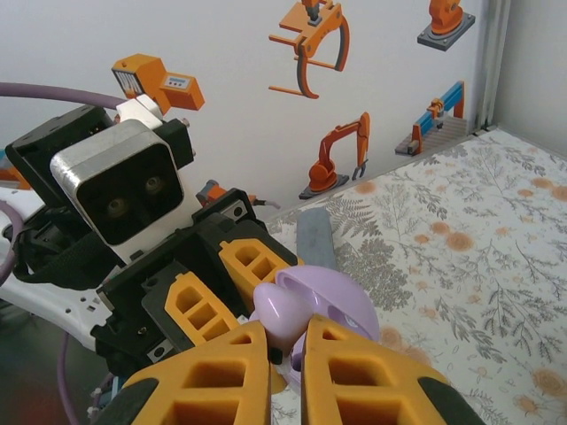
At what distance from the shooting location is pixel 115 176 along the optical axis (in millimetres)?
133

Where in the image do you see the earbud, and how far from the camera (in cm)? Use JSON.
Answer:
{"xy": [292, 305], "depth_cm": 8.6}

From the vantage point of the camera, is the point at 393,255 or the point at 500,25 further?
the point at 500,25

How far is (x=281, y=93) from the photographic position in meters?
0.653

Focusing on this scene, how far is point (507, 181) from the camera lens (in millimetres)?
628

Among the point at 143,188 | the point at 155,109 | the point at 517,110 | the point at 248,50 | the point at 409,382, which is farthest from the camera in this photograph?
the point at 517,110

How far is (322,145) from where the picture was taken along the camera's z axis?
74.3 cm

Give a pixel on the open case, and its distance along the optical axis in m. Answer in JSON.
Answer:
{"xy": [341, 305], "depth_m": 0.121}

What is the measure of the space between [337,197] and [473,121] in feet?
1.356

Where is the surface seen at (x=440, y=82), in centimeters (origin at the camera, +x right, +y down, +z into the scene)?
(33.5, -27.7, 74.4)

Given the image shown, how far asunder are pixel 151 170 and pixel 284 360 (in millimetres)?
95

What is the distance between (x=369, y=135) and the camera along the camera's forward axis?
766mm

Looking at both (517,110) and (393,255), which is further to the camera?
(517,110)

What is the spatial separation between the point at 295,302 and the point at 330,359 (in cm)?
1.9

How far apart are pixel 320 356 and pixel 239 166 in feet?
2.158

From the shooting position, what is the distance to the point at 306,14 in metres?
0.589

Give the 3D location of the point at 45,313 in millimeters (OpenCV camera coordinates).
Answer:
(-266, 114, 385)

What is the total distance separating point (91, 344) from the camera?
0.389 metres

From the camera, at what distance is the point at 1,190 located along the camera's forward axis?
31.2cm
